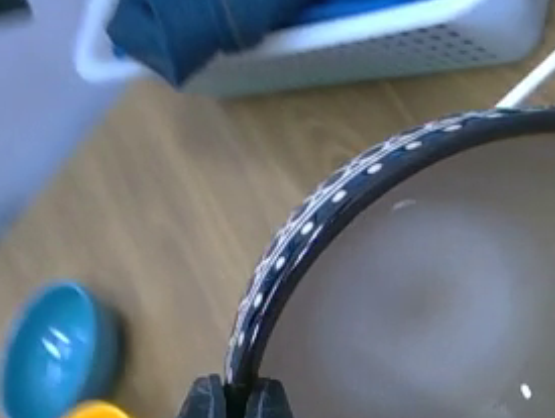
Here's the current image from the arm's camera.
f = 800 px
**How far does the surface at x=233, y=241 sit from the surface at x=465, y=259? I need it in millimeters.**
401

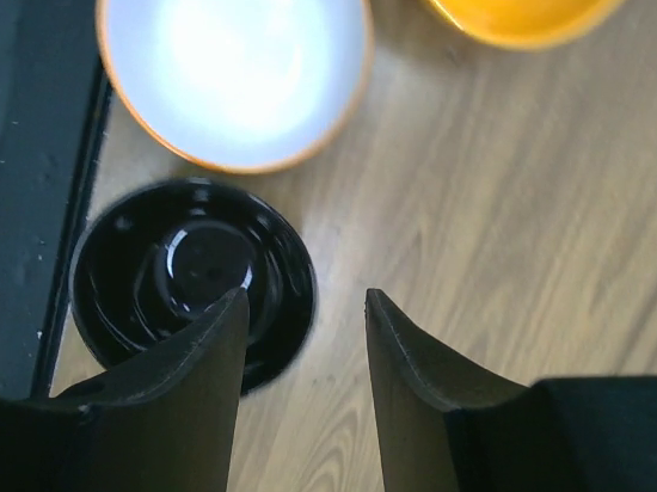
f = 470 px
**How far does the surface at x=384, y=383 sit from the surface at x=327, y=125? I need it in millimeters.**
135

